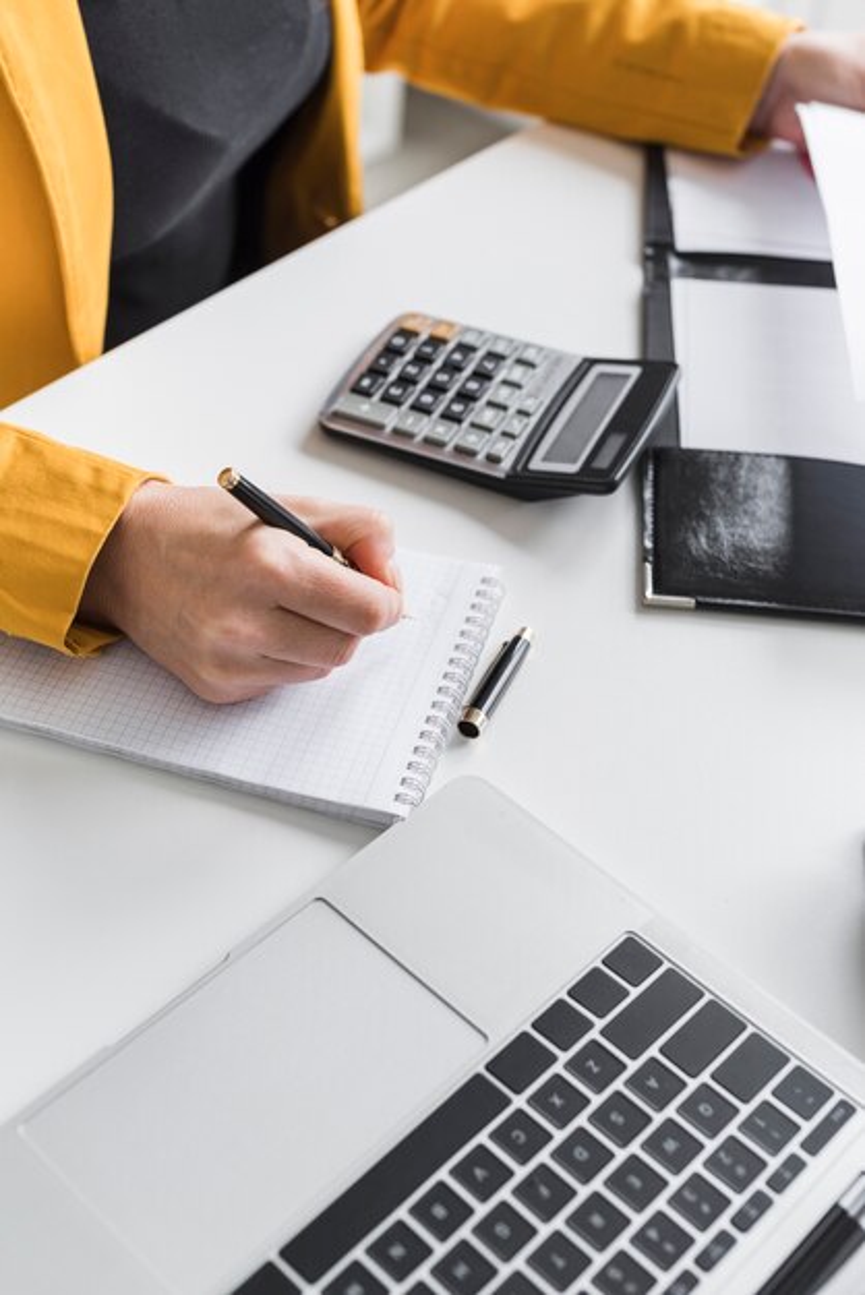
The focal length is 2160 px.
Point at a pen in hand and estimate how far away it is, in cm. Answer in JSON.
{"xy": [278, 514], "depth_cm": 85.4}
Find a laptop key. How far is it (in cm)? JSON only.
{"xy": [394, 1178], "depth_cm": 71.3}
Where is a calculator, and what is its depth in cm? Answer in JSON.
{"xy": [501, 408], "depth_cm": 97.6}
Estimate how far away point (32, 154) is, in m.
0.95
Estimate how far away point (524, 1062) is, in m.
0.74
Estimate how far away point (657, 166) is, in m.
1.19
